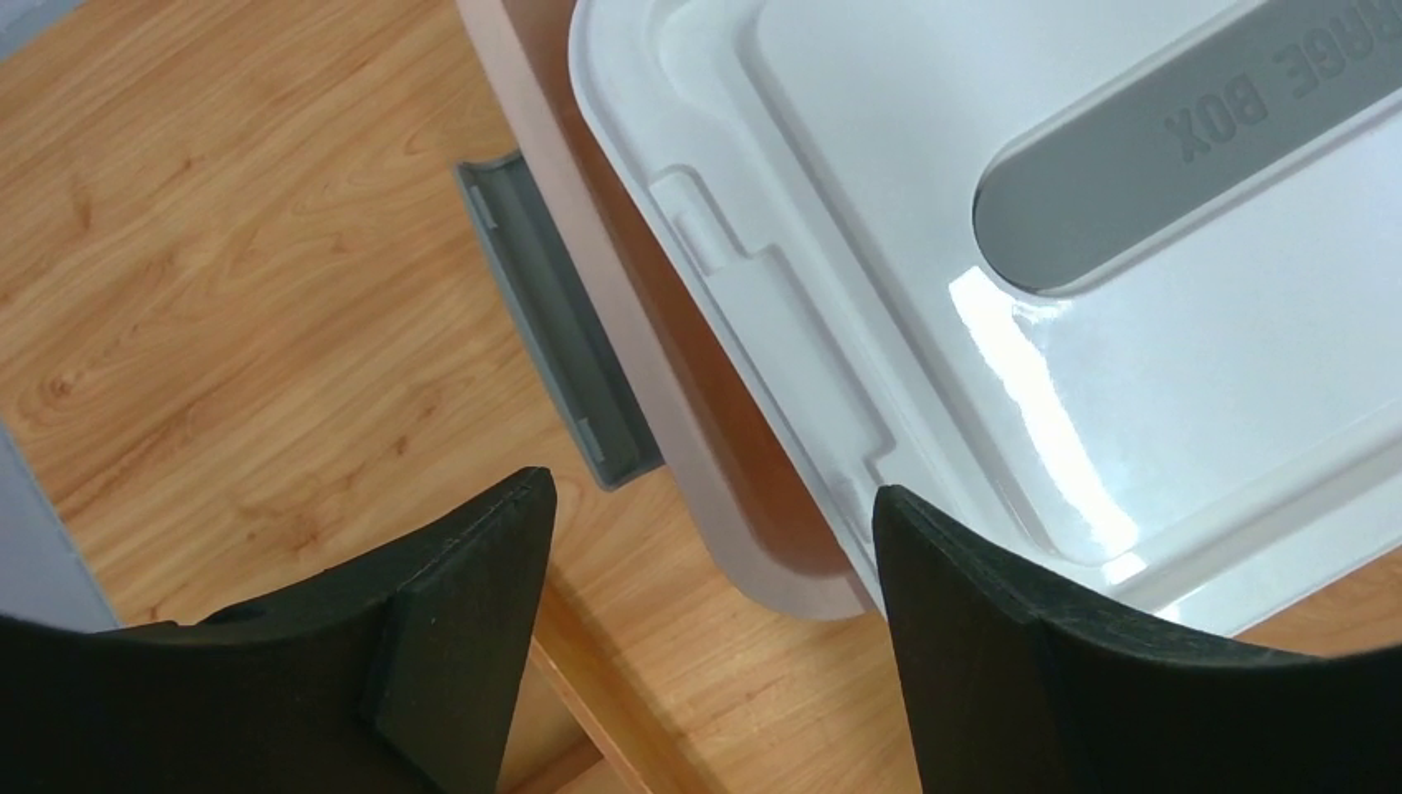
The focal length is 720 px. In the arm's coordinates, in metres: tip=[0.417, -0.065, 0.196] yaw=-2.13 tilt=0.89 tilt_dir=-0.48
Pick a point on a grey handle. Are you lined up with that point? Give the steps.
Grey handle: at (553, 316)
Spot straight below the gripper: (725, 478)
Offset right in the image ≈ -0.050 m
Offset up in the image ≈ 0.043 m
Image right, in the arm's axes = (cos(yaw), sin(yaw)) = (cos(-2.13), sin(-2.13)) = (-0.531, -0.848)
Image up, in the arm's axes = (-sin(yaw), cos(yaw)) = (0.848, -0.531)
Move = offset right · image right + offset up · image up = -0.050 · (-0.531, -0.848) + 0.043 · (0.848, -0.531) = (0.063, 0.020) m
Target = tip + move = (0.417, -0.065) + (0.063, 0.020) = (0.480, -0.045) m
Distance to move = √(0.063² + 0.020²) = 0.066 m
Lined up (within 0.02 m)? 0.066 ≥ 0.02, so no
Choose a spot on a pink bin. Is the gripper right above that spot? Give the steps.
Pink bin: at (751, 530)
Spot straight below the gripper: (725, 478)
Offset right in the image ≈ 0.007 m
Offset up in the image ≈ -0.013 m
Image right, in the arm's axes = (cos(yaw), sin(yaw)) = (cos(-2.13), sin(-2.13)) = (-0.531, -0.848)
Image up, in the arm's axes = (-sin(yaw), cos(yaw)) = (0.848, -0.531)
Move = offset right · image right + offset up · image up = 0.007 · (-0.531, -0.848) + (-0.013) · (0.848, -0.531) = (-0.015, 0.001) m
Target = tip + move = (0.417, -0.065) + (-0.015, 0.001) = (0.402, -0.064) m
Distance to move = √((-0.015)² + 0.001²) = 0.015 m
Lined up (within 0.02 m)? 0.015 < 0.02, so yes
